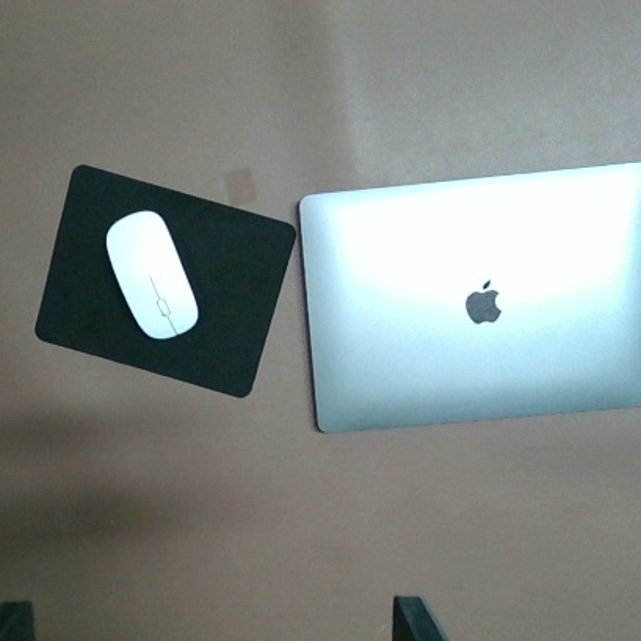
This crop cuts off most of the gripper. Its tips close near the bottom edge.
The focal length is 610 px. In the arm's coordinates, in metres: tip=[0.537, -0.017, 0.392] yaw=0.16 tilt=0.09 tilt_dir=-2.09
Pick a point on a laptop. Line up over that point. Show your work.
Laptop: at (480, 293)
Spot straight below the gripper: (269, 381)
Gap right in the image ≈ 0.185 m
Gap up in the image ≈ 0.075 m
Image right, in the arm's axes = (cos(yaw), sin(yaw)) = (cos(0.16), sin(0.16)) = (0.987, 0.159)
Image up, in the arm's axes = (-sin(yaw), cos(yaw)) = (-0.159, 0.987)
Move = gap right × image right + gap up × image up = 0.185 × (0.987, 0.159) + 0.075 × (-0.159, 0.987) = (0.171, 0.103) m
New position = tip + move = (0.537, -0.017) + (0.171, 0.103) = (0.708, 0.086) m
Length of the move = √(0.171² + 0.103²) = 0.200 m
Lined up before the move (within 0.02 m)? 0.200 ≥ 0.02, so no
